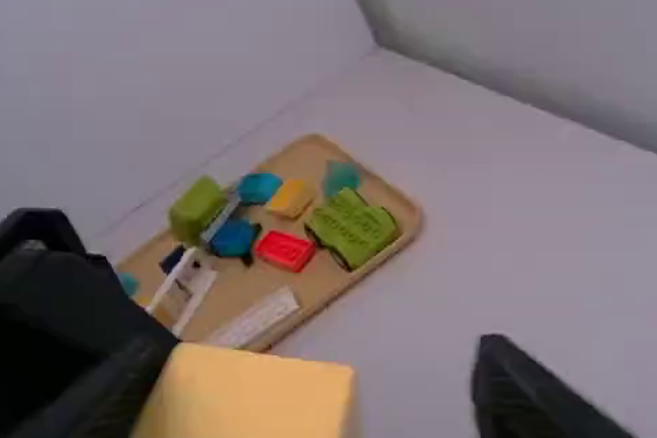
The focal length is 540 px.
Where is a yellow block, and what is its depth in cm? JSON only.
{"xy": [292, 197], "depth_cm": 57.7}
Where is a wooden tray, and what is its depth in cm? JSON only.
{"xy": [240, 285], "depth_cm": 53.3}
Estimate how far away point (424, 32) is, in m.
0.72
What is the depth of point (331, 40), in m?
0.81
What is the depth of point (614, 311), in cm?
34.7
